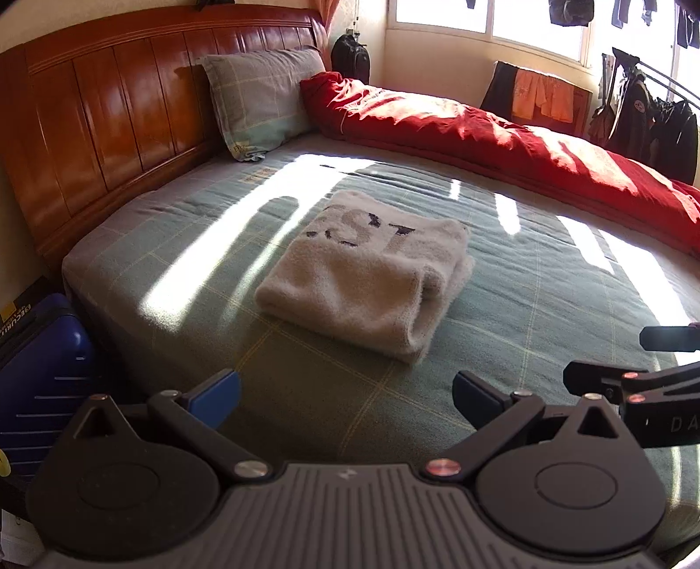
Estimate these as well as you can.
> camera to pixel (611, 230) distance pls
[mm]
708
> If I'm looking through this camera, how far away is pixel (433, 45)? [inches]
77.5
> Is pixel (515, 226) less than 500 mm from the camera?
No
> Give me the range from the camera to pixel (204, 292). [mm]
465
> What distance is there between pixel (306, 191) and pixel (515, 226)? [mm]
486
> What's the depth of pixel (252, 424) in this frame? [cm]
36.7
